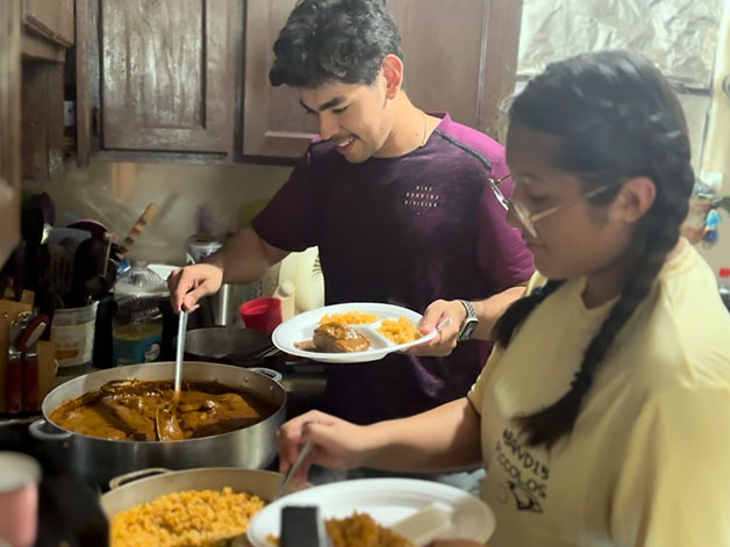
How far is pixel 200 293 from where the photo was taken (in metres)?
1.70

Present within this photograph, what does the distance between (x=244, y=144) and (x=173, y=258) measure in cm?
54

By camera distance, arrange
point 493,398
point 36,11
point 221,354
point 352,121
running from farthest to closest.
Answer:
point 221,354 → point 352,121 → point 36,11 → point 493,398

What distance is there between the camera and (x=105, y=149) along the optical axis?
6.77 ft

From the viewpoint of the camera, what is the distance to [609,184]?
0.83 m

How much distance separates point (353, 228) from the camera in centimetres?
176

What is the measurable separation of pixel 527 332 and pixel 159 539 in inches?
20.6

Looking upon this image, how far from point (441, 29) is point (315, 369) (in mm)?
921

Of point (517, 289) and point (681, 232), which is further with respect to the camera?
point (517, 289)

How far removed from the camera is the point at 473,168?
168cm

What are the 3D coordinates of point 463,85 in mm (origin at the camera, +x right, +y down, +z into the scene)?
(252, -484, 2109)

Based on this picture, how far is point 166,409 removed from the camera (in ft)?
4.82

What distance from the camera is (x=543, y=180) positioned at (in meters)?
0.88

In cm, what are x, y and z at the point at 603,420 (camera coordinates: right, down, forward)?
(25, 15, 84)

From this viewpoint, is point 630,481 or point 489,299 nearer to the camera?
point 630,481

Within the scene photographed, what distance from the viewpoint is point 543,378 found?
0.95 meters

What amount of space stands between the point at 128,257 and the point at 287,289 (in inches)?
21.5

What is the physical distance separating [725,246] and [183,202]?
176 cm

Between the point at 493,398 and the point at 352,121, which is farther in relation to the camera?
the point at 352,121

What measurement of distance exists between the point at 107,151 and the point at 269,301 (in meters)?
0.55

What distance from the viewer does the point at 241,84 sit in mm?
2069

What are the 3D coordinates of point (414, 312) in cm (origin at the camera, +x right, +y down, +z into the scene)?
(10, 8, 163)

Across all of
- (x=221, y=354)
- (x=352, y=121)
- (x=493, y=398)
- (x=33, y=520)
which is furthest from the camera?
(x=221, y=354)
